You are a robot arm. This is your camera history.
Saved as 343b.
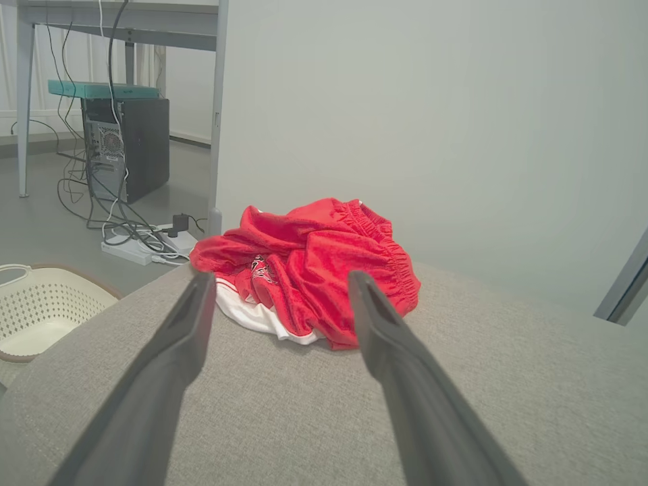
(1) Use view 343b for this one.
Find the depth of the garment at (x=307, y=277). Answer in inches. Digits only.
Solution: 12.1
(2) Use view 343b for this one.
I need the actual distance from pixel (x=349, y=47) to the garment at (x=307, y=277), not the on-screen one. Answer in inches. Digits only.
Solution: 23.6
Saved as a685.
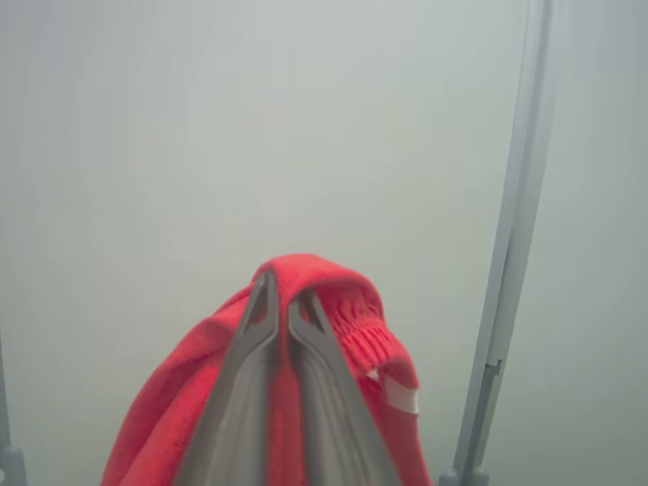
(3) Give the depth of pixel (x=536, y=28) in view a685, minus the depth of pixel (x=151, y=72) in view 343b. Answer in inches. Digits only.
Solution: -84.6
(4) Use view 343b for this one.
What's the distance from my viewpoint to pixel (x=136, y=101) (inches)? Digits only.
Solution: 53.4
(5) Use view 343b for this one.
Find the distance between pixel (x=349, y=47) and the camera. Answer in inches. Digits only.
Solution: 27.9
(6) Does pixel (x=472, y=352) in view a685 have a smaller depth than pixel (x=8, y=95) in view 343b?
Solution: yes
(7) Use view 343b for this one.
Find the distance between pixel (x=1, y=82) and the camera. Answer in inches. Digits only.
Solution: 67.6
